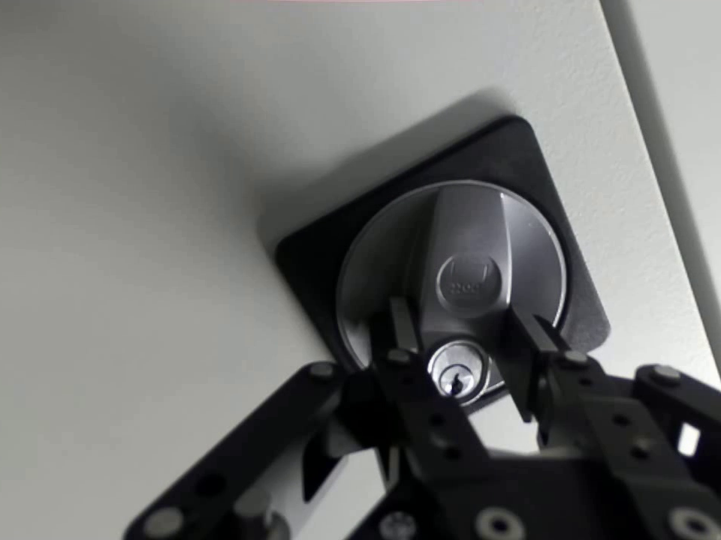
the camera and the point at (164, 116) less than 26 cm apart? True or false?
True
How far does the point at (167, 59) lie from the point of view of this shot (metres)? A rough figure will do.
0.14 m
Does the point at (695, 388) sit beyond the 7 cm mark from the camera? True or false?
True
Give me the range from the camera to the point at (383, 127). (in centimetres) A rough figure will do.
15 cm
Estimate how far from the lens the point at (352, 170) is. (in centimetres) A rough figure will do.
16 cm
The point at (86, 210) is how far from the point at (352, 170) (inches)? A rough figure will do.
3 in
